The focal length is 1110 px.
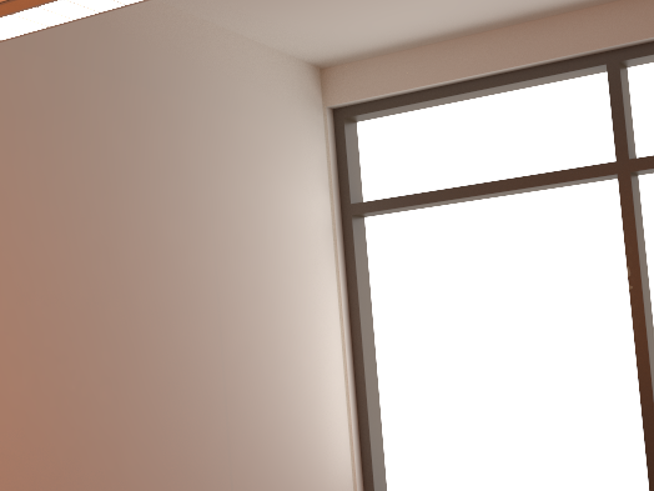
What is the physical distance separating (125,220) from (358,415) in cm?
209

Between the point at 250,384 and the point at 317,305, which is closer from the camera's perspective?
the point at 250,384

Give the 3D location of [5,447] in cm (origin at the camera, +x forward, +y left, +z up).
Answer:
(366, 107, -67)

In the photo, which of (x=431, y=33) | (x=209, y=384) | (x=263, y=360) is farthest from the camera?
(x=431, y=33)

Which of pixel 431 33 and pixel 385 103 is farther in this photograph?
pixel 385 103

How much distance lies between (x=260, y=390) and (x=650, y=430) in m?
1.84

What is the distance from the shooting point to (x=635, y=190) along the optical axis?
17.5ft

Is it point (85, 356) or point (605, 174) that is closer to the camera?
point (85, 356)

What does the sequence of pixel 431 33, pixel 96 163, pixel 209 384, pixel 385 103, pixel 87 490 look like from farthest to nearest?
1. pixel 385 103
2. pixel 431 33
3. pixel 209 384
4. pixel 96 163
5. pixel 87 490

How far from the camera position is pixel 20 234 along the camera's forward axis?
3.85 meters

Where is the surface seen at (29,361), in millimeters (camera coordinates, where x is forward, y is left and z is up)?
(3812, 1031, -402)

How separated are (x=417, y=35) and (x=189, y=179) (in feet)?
4.99

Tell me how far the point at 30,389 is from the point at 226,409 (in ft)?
3.99

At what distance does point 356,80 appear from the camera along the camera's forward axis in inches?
235

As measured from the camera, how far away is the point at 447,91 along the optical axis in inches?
228

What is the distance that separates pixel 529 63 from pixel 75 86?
2.36 meters

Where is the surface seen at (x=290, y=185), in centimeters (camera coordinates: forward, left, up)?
(559, 19, 30)

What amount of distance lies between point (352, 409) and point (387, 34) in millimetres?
1961

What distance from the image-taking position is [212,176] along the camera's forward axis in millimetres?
4976

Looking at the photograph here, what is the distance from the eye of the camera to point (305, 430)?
5.43 metres

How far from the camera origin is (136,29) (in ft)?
15.1

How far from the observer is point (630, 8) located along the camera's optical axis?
5270 mm

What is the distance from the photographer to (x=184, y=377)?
4593mm
